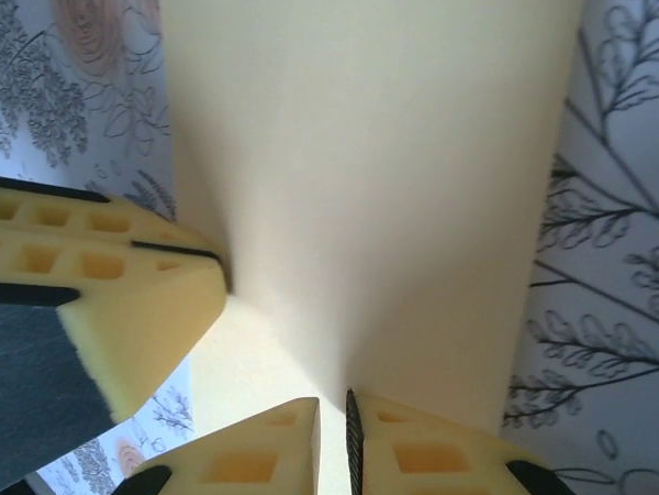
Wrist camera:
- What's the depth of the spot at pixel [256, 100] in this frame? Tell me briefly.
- I'd say 9.5 cm.
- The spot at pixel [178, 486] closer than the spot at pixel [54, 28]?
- yes
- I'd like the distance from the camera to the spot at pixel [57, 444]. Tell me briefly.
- Roughly 9.4 cm from the viewpoint.
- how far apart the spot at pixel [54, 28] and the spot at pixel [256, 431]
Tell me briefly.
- About 14.2 cm, straight-line.
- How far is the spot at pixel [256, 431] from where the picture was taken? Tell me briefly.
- Around 7.2 cm.
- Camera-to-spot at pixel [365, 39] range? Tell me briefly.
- The camera is 7.6 cm from the spot at pixel [365, 39].
